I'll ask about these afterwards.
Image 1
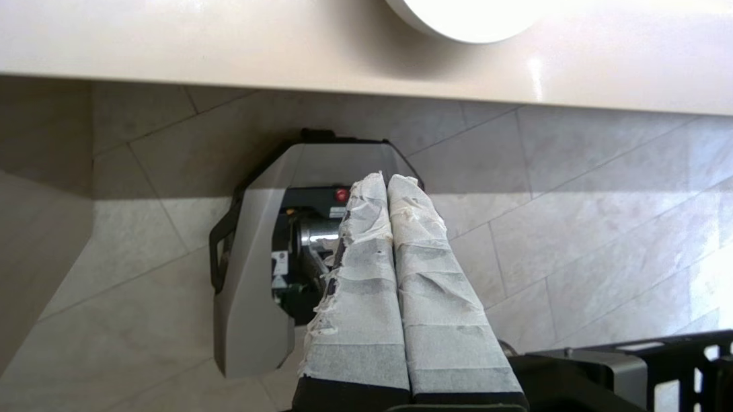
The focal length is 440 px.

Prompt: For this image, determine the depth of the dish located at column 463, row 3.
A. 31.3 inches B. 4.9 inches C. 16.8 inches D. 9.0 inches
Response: D

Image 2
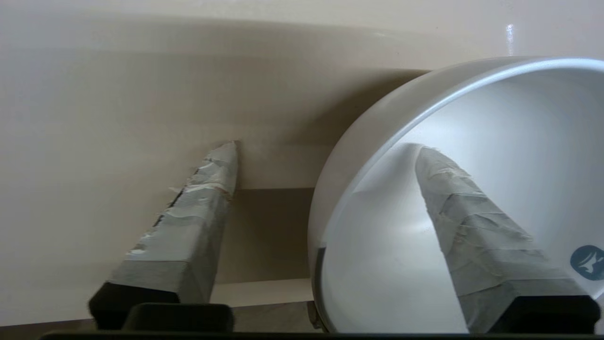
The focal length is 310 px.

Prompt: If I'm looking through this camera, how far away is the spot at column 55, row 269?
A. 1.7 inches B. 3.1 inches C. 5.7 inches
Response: C

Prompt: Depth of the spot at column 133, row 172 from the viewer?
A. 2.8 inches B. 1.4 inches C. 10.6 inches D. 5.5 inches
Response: D

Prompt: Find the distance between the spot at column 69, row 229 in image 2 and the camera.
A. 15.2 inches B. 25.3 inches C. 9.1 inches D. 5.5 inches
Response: D

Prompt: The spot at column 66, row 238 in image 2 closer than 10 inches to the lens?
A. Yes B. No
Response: A

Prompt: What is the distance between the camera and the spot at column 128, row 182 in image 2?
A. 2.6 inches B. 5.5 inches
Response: B

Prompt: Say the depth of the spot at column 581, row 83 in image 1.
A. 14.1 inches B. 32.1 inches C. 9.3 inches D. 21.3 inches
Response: A

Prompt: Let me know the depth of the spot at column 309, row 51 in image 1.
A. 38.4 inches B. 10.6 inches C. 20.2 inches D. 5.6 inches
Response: B

